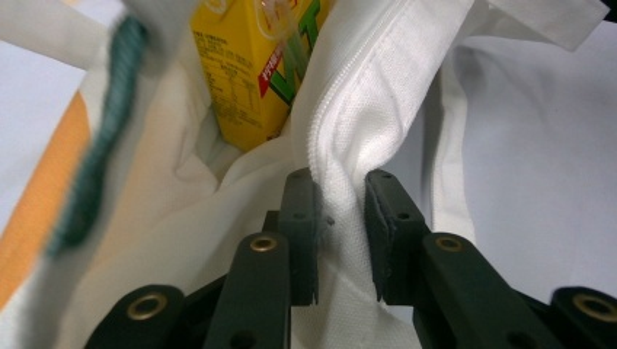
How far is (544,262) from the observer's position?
0.570ft

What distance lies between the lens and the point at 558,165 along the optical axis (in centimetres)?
21.2

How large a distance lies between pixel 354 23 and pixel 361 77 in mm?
19

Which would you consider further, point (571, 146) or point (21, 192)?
point (571, 146)

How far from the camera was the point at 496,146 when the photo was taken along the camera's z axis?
0.219m

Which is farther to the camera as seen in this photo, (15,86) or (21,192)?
(15,86)

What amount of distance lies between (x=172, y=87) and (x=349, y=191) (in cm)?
12.2

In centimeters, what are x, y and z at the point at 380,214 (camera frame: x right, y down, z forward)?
(1.9, 1.0, 8.0)

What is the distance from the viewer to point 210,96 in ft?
0.586

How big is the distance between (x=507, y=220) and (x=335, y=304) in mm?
153

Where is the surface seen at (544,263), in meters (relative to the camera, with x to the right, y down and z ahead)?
(0.132, 0.050, 0.173)

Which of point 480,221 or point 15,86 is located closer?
point 480,221

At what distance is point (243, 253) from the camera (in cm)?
6.6

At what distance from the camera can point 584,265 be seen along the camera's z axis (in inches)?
6.82

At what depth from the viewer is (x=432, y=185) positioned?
0.194m

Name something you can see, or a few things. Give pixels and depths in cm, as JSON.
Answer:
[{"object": "white cloth tote bag", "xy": [379, 109], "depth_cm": 9.4}]

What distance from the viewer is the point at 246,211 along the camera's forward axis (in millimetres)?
126

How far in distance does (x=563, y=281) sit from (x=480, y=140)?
0.324 ft
